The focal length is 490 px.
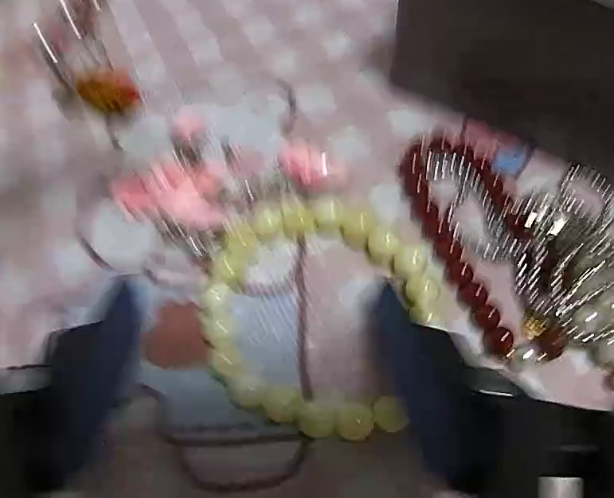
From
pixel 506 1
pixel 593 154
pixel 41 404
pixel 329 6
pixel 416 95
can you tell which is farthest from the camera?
pixel 329 6

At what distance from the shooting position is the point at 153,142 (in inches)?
6.34

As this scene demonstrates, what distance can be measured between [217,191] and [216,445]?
7.7cm

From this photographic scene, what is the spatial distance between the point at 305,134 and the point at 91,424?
0.388 feet

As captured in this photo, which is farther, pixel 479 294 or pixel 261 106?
pixel 261 106

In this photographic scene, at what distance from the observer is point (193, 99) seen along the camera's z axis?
0.171 m

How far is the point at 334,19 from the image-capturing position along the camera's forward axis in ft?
0.635

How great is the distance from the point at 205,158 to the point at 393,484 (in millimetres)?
115

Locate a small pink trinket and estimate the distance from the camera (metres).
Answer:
[175, 196], 0.151 metres

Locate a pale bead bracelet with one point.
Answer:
(310, 314)

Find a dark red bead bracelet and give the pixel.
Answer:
(463, 235)

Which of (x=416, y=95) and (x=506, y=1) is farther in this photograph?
(x=416, y=95)

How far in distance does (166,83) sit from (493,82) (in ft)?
0.394

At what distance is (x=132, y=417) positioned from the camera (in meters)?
0.118

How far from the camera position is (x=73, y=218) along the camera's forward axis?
0.479 feet

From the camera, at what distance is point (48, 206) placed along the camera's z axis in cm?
14.8

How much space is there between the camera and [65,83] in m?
0.176

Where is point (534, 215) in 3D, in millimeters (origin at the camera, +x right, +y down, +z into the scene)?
(73, -8, 145)

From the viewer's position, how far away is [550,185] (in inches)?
5.98

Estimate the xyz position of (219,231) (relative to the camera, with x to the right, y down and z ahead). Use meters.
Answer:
(-0.026, -0.005, 0.145)
